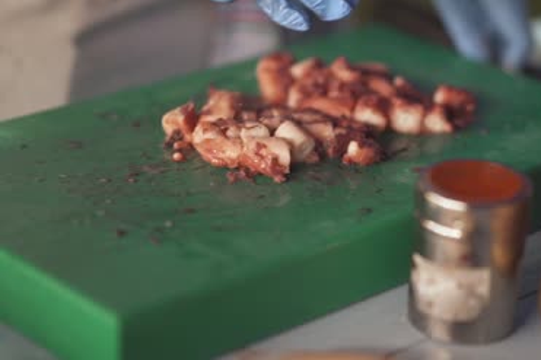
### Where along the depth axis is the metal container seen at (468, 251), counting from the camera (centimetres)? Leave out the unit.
87.2

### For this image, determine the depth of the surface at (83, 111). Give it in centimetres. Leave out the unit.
108.8

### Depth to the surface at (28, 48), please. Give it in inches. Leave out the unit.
49.8

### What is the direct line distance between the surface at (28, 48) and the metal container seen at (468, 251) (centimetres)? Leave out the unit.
51.8

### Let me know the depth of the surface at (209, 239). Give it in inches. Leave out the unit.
36.3

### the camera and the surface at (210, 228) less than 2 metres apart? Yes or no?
yes

